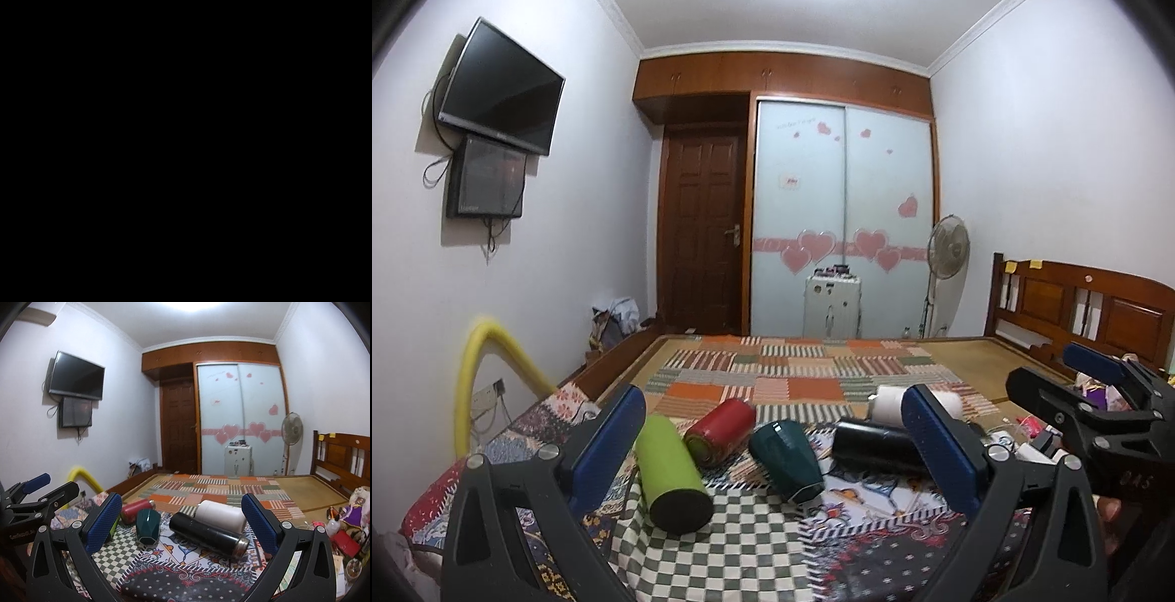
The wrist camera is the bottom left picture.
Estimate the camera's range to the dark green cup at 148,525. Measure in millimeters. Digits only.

323

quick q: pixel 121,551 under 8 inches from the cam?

no

